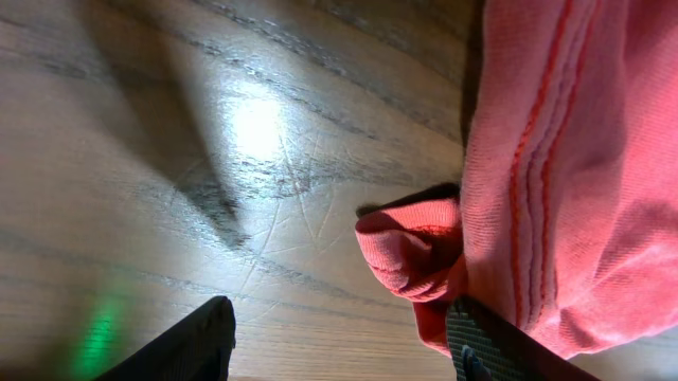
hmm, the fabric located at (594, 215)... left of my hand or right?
Right, no doubt.
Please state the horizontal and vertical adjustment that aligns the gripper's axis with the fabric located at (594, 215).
It's 2.6 in right and 1.1 in up.
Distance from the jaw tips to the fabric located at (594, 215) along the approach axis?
Roughly 0.2 in.
